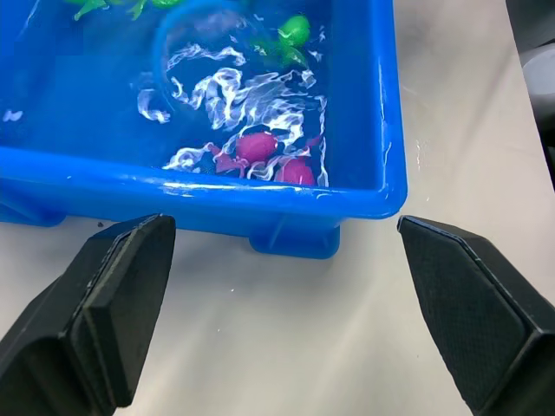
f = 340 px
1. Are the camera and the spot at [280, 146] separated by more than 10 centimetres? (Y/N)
Y
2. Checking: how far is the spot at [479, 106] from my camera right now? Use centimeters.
23.0 centimetres
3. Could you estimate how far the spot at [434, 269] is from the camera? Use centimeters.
8.2 centimetres
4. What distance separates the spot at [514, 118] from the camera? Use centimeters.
23.1 centimetres
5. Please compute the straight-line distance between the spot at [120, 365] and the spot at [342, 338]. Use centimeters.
12.0 centimetres
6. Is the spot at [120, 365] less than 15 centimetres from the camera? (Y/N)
Y
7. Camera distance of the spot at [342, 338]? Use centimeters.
16.2 centimetres
